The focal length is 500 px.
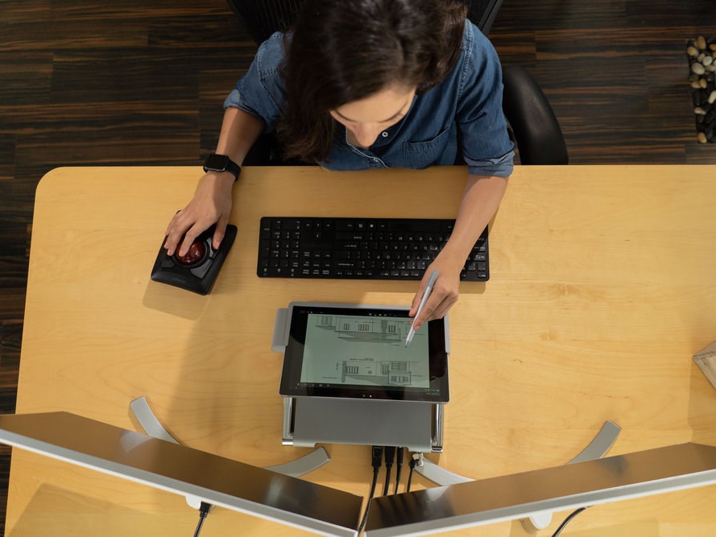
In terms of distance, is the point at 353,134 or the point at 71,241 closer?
the point at 353,134

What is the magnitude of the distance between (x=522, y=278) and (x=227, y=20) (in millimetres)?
1578

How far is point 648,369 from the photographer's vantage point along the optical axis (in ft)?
3.12

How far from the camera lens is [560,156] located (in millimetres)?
1106

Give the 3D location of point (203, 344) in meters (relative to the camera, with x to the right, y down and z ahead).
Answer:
(-0.31, 0.15, 1.02)

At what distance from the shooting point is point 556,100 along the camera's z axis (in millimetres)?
1796

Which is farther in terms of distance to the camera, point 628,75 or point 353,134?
point 628,75

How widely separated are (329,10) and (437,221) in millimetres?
492

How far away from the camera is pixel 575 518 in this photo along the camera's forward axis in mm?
900

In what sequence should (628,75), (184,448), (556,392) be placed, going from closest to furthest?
1. (184,448)
2. (556,392)
3. (628,75)

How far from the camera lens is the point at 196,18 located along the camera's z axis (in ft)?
6.37

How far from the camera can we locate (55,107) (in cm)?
193

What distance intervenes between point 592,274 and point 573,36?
49.5 inches

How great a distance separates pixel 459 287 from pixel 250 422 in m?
0.49

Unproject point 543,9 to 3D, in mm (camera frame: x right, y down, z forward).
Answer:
(697, -975, 1852)

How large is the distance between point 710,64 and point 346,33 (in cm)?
178

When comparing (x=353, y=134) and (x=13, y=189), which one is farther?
(x=13, y=189)

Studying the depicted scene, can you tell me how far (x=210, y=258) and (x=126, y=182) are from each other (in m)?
0.27

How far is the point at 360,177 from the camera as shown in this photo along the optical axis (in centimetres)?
107

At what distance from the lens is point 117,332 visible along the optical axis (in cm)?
104

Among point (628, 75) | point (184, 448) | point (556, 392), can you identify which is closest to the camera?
point (184, 448)

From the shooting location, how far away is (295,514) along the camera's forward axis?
24.0 inches

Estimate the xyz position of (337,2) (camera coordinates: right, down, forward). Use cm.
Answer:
(-3, -34, 64)
